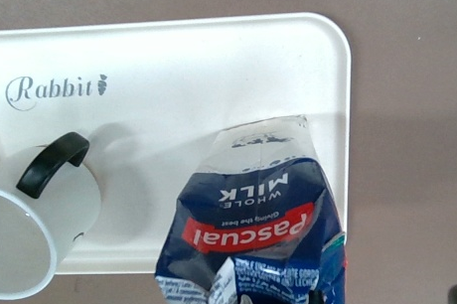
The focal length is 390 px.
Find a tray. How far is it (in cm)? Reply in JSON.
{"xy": [150, 90], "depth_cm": 30.0}
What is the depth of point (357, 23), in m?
0.279
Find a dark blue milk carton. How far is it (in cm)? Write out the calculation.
Location: (254, 241)
Edges: (162, 291), (343, 234)
Size in the image = sqrt((343 - 162)**2 + (291 - 234)**2) = 190 px
Real size ~ 7.5 cm
Depth = focal length * real size / size in the image = 390 * 7.5 / 190 = 15.4 cm
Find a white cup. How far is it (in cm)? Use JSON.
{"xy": [20, 227], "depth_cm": 29.5}
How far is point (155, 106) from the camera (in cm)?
30.5
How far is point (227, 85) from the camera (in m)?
0.297
